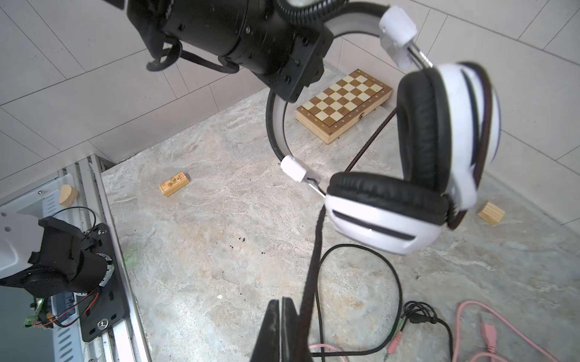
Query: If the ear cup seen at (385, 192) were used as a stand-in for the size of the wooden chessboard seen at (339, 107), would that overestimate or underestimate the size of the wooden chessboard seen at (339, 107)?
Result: underestimate
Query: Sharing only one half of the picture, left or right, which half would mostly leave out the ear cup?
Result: left
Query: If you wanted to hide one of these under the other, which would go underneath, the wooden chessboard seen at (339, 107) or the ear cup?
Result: the ear cup
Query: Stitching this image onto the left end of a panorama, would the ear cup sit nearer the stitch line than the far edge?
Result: yes
